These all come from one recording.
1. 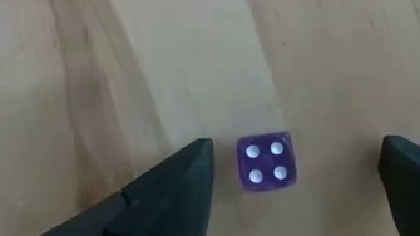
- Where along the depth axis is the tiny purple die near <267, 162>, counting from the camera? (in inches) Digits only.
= 3.8
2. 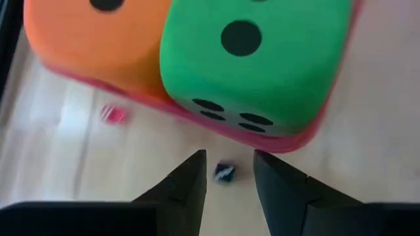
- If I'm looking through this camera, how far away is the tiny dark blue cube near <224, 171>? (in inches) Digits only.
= 6.3
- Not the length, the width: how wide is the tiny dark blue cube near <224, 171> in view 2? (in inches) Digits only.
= 0.6
